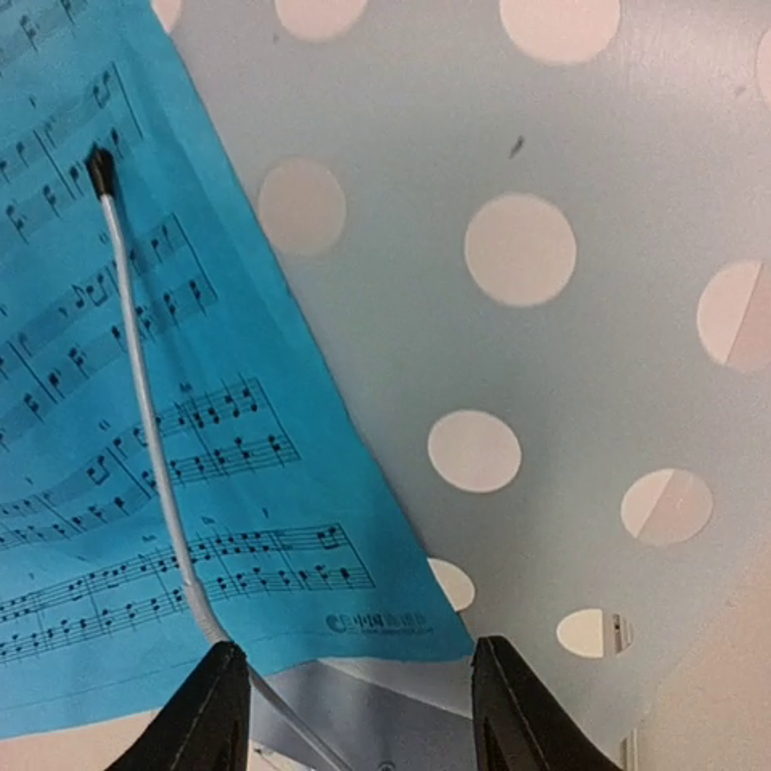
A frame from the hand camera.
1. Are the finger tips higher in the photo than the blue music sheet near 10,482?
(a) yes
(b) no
(b) no
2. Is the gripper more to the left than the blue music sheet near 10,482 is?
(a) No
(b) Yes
(a) No
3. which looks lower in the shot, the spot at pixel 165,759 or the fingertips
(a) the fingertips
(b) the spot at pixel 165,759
(b) the spot at pixel 165,759
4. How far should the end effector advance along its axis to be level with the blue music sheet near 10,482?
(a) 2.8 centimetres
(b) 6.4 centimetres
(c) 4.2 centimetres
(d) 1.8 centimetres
(b) 6.4 centimetres
